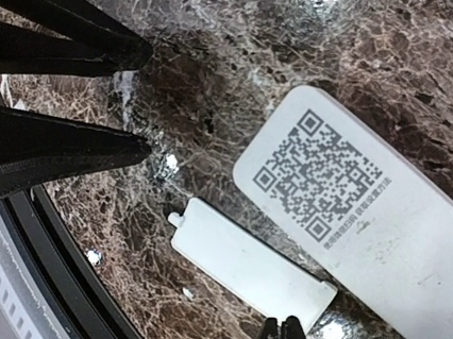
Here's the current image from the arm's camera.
Suppose the image is cut down the middle and the two halves trade places. Would the black QR code at pixel 316,172 then sit in the right-hand half? Return JSON.
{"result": "no"}
Using clock directions with 12 straight ahead, is the black QR code at pixel 316,172 nearer 3 o'clock or 9 o'clock for someone behind the camera facing the same way? Return JSON.
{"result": "3 o'clock"}
